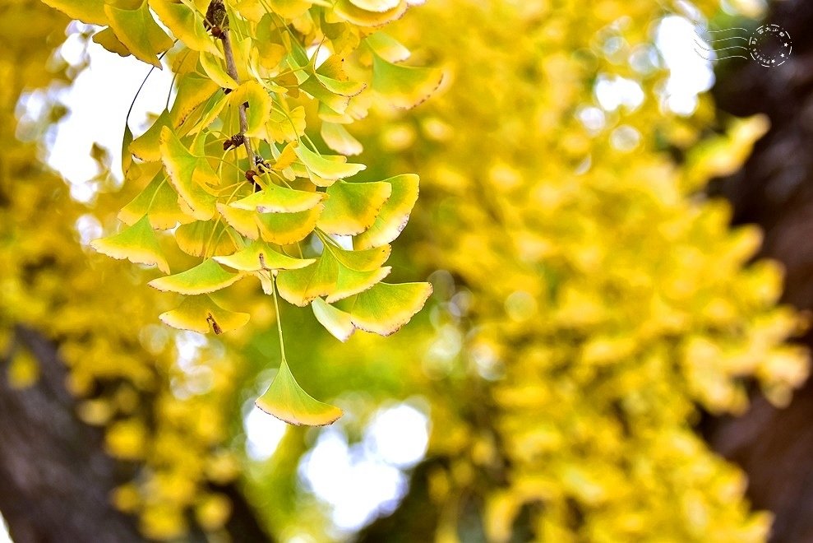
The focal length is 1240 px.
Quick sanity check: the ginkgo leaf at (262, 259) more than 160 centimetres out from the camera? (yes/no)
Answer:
No.
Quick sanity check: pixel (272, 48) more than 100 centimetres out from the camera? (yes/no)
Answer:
No.
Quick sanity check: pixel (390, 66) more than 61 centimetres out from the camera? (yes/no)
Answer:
Yes.
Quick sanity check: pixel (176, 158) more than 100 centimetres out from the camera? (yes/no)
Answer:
No.
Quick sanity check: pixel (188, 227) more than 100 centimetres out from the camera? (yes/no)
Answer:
No.
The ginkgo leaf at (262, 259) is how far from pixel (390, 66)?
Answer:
197 millimetres.
